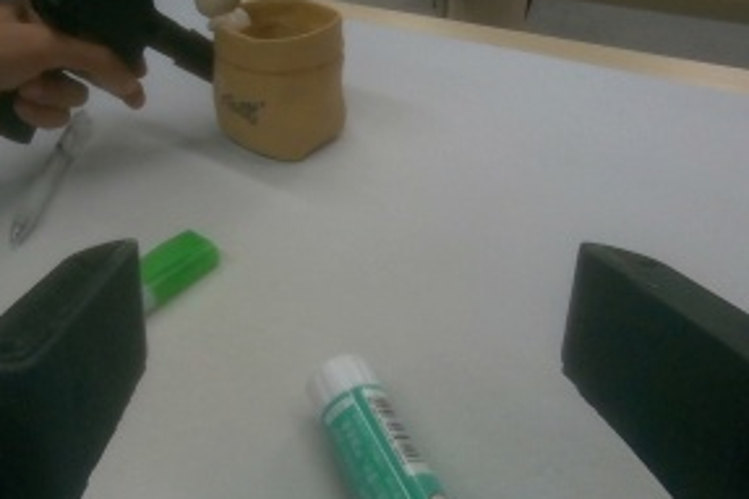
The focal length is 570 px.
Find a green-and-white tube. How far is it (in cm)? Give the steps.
Location: (390, 455)
Edges: (346, 482), (414, 444)
Apparent size = √((414 - 346)² + (482 - 444)²) = 78 px
Physical size ≈ 2.3 cm
Depth = focal length × physical size / apparent size = 570 × 2.3 / 78 = 16.8 cm
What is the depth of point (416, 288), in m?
0.26
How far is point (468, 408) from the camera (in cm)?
20.5
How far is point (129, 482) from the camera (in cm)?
19.3
